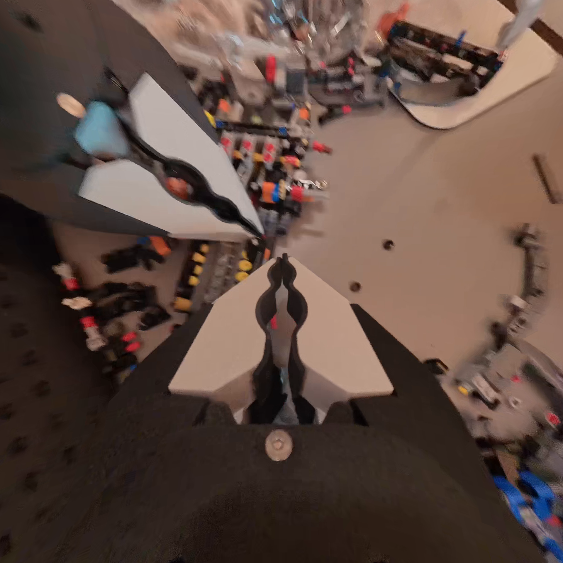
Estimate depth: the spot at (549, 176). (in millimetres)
I'd say 203 mm.
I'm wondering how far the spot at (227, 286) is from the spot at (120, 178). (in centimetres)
approx 7.8 cm
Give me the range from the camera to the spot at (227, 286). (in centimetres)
Around 15.4 cm.
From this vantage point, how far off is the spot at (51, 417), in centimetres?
The camera is 14.2 cm from the spot at (51, 417).
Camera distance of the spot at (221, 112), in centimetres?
The camera is 18.6 cm from the spot at (221, 112).
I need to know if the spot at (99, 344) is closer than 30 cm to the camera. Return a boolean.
True
